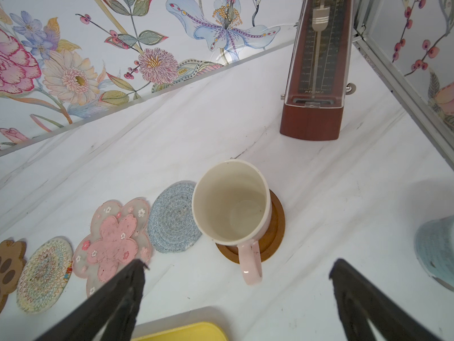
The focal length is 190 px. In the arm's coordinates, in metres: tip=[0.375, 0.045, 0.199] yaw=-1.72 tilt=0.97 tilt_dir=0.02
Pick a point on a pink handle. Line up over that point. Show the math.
Pink handle: pixel (249, 247)
Where the gripper would land: (258, 269)
Error right in the picture ≈ -0.007 m
Error up in the picture ≈ 0.017 m
Picture right, in the arm's axes = (cos(yaw), sin(yaw)) = (cos(-1.72), sin(-1.72)) = (-0.149, -0.989)
Picture up, in the arm's axes = (-sin(yaw), cos(yaw)) = (0.989, -0.149)
Move = error right × picture right + error up × picture up = -0.007 × (-0.149, -0.989) + 0.017 × (0.989, -0.149) = (0.018, 0.004) m
New position = tip + move = (0.375, 0.045) + (0.018, 0.004) = (0.393, 0.049) m
Length of the move = √(0.018² + 0.004²) = 0.018 m
Lined up before the move (within 0.02 m)? 0.018 < 0.02, so yes
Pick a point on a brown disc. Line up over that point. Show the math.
Brown disc: pixel (270, 242)
Where the gripper would land: (258, 269)
Error right in the picture ≈ 0.008 m
Error up in the picture ≈ 0.029 m
Picture right, in the arm's axes = (cos(yaw), sin(yaw)) = (cos(-1.72), sin(-1.72)) = (-0.149, -0.989)
Picture up, in the arm's axes = (-sin(yaw), cos(yaw)) = (0.989, -0.149)
Move = error right × picture right + error up × picture up = 0.008 × (-0.149, -0.989) + 0.029 × (0.989, -0.149) = (0.027, -0.012) m
New position = tip + move = (0.375, 0.045) + (0.027, -0.012) = (0.402, 0.033) m
Length of the move = √(0.027² + (-0.012)²) = 0.030 m
Lined up before the move (within 0.02 m)? 0.030 ≥ 0.02, so no
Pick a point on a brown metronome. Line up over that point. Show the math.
Brown metronome: pixel (317, 87)
Where the gripper would land: (258, 269)
Error right in the picture ≈ 0.091 m
Error up in the picture ≈ 0.197 m
Picture right, in the arm's axes = (cos(yaw), sin(yaw)) = (cos(-1.72), sin(-1.72)) = (-0.149, -0.989)
Picture up, in the arm's axes = (-sin(yaw), cos(yaw)) = (0.989, -0.149)
Move = error right × picture right + error up × picture up = 0.091 × (-0.149, -0.989) + 0.197 × (0.989, -0.149) = (0.181, -0.119) m
New position = tip + move = (0.375, 0.045) + (0.181, -0.119) = (0.556, -0.074) m
Length of the move = √(0.181² + (-0.119)²) = 0.217 m
Lined up before the move (within 0.02 m)? 0.217 ≥ 0.02, so no
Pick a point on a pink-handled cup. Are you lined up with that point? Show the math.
Pink-handled cup: pixel (217, 195)
Where the gripper would land: (258, 269)
Error right in the picture ≈ -0.050 m
Error up in the picture ≈ 0.077 m
Picture right, in the arm's axes = (cos(yaw), sin(yaw)) = (cos(-1.72), sin(-1.72)) = (-0.149, -0.989)
Picture up, in the arm's axes = (-sin(yaw), cos(yaw)) = (0.989, -0.149)
Move = error right × picture right + error up × picture up = -0.050 × (-0.149, -0.989) + 0.077 × (0.989, -0.149) = (0.084, 0.038) m
New position = tip + move = (0.375, 0.045) + (0.084, 0.038) = (0.459, 0.083) m
Length of the move = √(0.084² + 0.038²) = 0.092 m
Lined up (within 0.02 m)? 0.092 ≥ 0.02, so no
